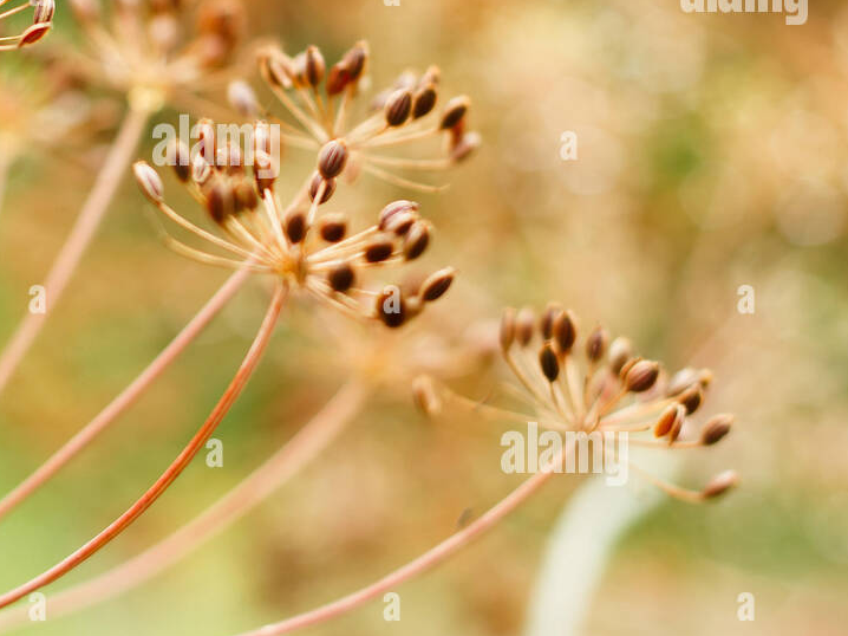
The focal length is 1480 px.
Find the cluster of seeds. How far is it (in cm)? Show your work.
Position in the image: (294, 231)
Endpoints: (138, 163), (442, 296)
Span in pixels = sqrt((442 - 138)^2 + (296 - 163)^2) = 332 px
Real span ≈ 2.8 cm
Distance from the camera = focal length * real span / span in pixels = 1480 * 2.8 / 332 = 12.5 cm
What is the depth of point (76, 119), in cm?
17.1
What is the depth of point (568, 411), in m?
0.132
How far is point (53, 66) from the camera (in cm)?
16.7
